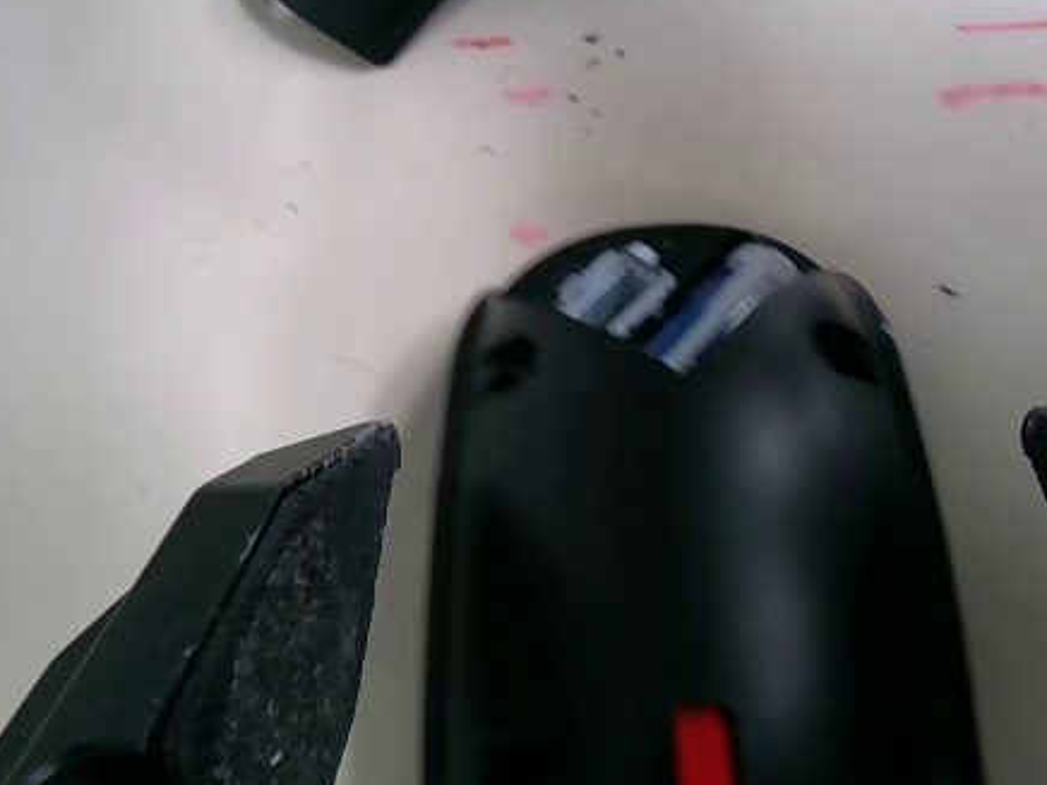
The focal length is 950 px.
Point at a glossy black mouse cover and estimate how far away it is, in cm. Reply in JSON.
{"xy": [702, 687], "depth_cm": 9.6}
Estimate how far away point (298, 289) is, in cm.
15.6
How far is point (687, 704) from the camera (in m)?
0.095
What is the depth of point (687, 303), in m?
0.130
